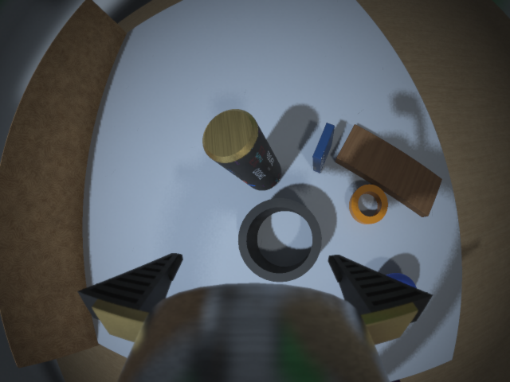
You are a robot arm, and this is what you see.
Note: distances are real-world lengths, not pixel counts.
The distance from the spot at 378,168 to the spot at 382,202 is 1.7 in.
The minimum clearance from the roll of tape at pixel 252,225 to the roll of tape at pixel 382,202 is 1.8 in.
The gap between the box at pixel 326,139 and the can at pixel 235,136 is 1.7 in.
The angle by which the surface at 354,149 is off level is 0 deg.
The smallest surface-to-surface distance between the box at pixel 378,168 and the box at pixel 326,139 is 0.5 in.
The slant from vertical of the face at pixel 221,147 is 90 deg.
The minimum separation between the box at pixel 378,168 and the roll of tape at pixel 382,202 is 0.2 in.
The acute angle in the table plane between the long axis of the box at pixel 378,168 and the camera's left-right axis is 34 deg.
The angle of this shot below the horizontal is 71 deg.
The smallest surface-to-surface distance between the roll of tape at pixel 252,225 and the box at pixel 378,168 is 3.1 in.
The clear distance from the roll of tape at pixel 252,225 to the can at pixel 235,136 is 0.9 in.
